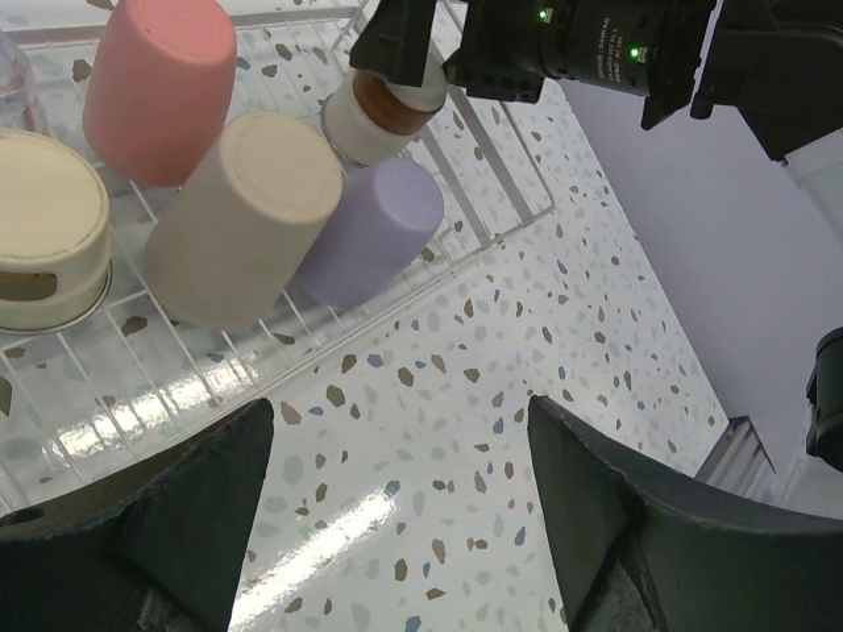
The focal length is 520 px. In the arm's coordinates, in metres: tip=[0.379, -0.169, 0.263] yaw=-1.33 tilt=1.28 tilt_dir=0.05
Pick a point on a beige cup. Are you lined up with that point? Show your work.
Beige cup: at (244, 220)
Going straight down, the gripper lands at: (209, 474)
Error right in the image ≈ -0.034 m (measured in the arm's xy plane; from this camera angle, the point appears right of the landing spot)
Error up in the image ≈ 0.096 m
Image right, in the arm's axes = (cos(yaw), sin(yaw)) = (cos(-1.33), sin(-1.33)) = (0.238, -0.971)
Image up, in the arm's axes = (-sin(yaw), cos(yaw)) = (0.971, 0.238)
Move = error right × image right + error up × image up = -0.034 × (0.238, -0.971) + 0.096 × (0.971, 0.238) = (0.085, 0.056) m
New position = tip + move = (0.379, -0.169) + (0.085, 0.056) = (0.464, -0.113) m
Distance to move = √(0.085² + 0.056²) = 0.102 m
Lined up (within 0.02 m)? 0.102 ≥ 0.02, so no
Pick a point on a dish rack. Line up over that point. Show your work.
Dish rack: at (100, 394)
Going straight down, the gripper lands at: (209, 474)
Error right in the image ≈ -0.072 m
Error up in the image ≈ 0.043 m
Image right, in the arm's axes = (cos(yaw), sin(yaw)) = (cos(-1.33), sin(-1.33)) = (0.238, -0.971)
Image up, in the arm's axes = (-sin(yaw), cos(yaw)) = (0.971, 0.238)
Move = error right × image right + error up × image up = -0.072 × (0.238, -0.971) + 0.043 × (0.971, 0.238) = (0.025, 0.080) m
New position = tip + move = (0.379, -0.169) + (0.025, 0.080) = (0.404, -0.089) m
Distance to move = √(0.025² + 0.080²) = 0.084 m
Lined up before the move (within 0.02 m)? 0.084 ≥ 0.02, so no
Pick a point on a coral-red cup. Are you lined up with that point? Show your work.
Coral-red cup: at (165, 65)
Going straight down, the gripper lands at: (209, 474)
Error right in the image ≈ -0.080 m
Error up in the image ≈ 0.178 m
Image right, in the arm's axes = (cos(yaw), sin(yaw)) = (cos(-1.33), sin(-1.33)) = (0.238, -0.971)
Image up, in the arm's axes = (-sin(yaw), cos(yaw)) = (0.971, 0.238)
Move = error right × image right + error up × image up = -0.080 × (0.238, -0.971) + 0.178 × (0.971, 0.238) = (0.154, 0.120) m
New position = tip + move = (0.379, -0.169) + (0.154, 0.120) = (0.533, -0.049) m
Distance to move = √(0.154² + 0.120²) = 0.195 m
Lined up (within 0.02 m)? 0.195 ≥ 0.02, so no
